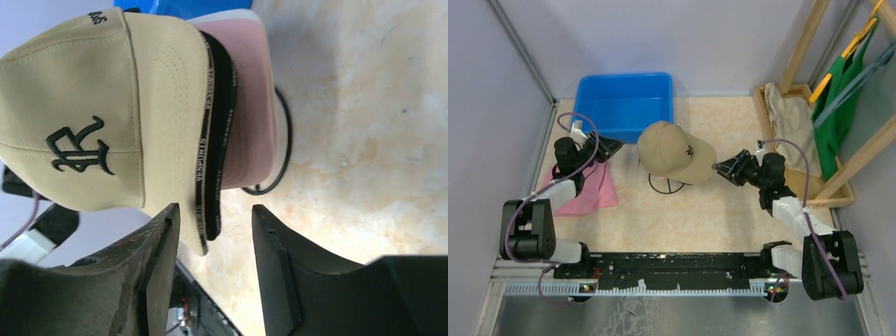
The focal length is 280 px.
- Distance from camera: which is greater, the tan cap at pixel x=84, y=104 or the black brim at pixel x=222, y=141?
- the tan cap
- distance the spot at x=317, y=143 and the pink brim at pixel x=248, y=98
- approx. 4.6 inches
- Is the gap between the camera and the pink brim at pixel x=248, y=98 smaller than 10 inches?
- yep
